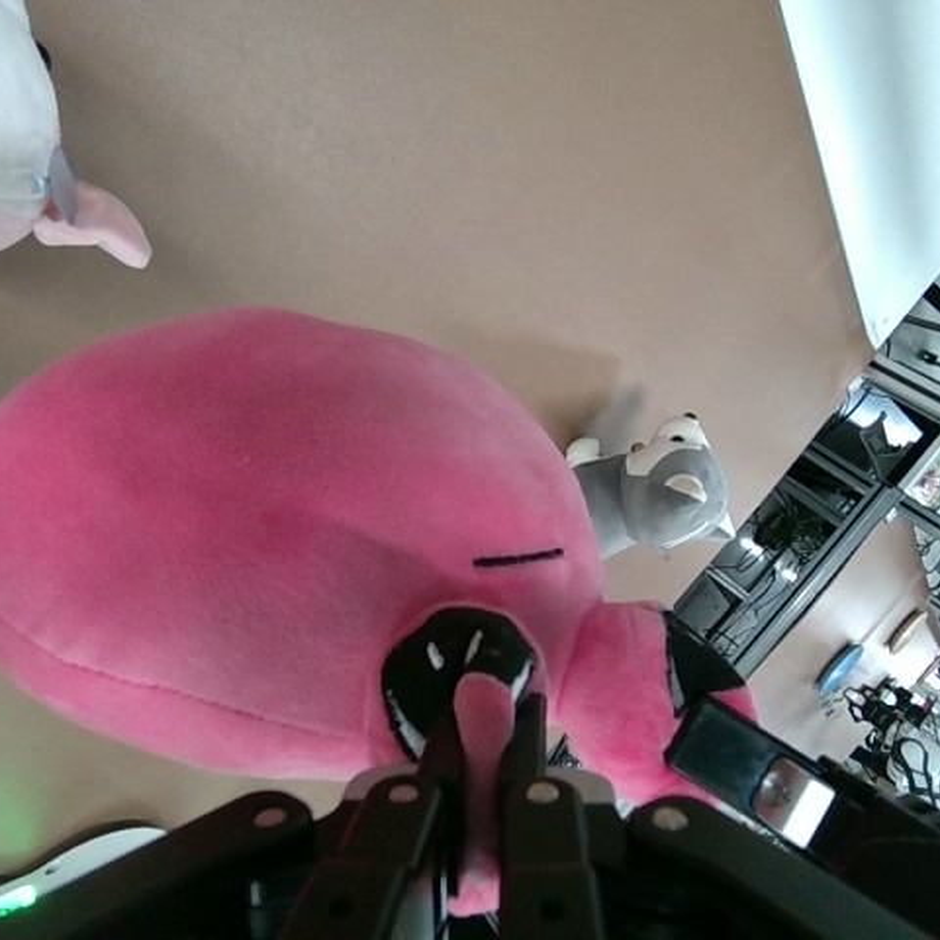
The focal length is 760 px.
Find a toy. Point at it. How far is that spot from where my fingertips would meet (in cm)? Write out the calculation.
Where the fingertips would meet: at (491, 765), depth ≈ 16.4 cm
Toy: at (241, 551), depth ≈ 17.9 cm
Forward = object depth - fingertip depth = 17.9 - 16.4 = 1.5 cm
Right of the fingertips ≈ -6.0 cm
Down from the fingertips ≈ -4.5 cm
Straight-line distance = sqrt(forward^2 + right^2 + down^2) = sqrt(1.5^2 + (-6.0)^2 + (-4.5)^2) = 7.6 cm
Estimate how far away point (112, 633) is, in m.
0.17
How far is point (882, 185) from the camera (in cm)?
89.0
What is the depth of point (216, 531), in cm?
17.9
